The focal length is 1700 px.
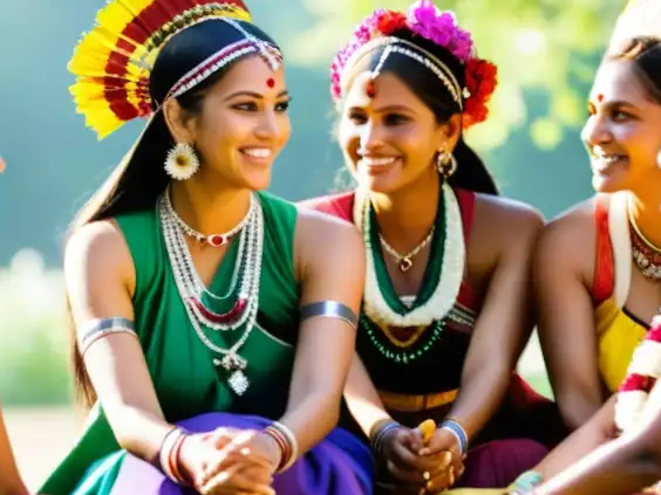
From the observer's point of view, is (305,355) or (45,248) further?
(45,248)

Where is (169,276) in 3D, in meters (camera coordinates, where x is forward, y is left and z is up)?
(5.10, 0.48, -0.09)

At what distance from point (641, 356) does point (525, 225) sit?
4.33 ft

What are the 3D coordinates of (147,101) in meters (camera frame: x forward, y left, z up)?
(5.33, 0.57, 0.46)

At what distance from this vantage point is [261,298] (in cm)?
514

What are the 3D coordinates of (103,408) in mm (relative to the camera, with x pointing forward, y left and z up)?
(4912, 657, -468)

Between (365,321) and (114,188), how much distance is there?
963 mm

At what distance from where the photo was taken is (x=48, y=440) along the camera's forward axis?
10.4 meters

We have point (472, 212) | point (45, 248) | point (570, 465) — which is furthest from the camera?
point (45, 248)

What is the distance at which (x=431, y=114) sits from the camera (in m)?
5.60

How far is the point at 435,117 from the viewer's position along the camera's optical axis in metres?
5.61

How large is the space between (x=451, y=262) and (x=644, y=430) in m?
1.61

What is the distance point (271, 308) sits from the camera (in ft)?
16.9

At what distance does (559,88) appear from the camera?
1612cm

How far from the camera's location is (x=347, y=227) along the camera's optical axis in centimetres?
522

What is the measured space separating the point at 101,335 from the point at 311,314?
624 millimetres

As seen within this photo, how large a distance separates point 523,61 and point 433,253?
1080cm

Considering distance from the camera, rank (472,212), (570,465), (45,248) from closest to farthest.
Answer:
(570,465) < (472,212) < (45,248)

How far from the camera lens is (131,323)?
493 cm

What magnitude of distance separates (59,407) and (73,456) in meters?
8.66

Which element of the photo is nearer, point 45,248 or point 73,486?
point 73,486

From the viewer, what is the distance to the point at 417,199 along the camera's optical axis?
224 inches
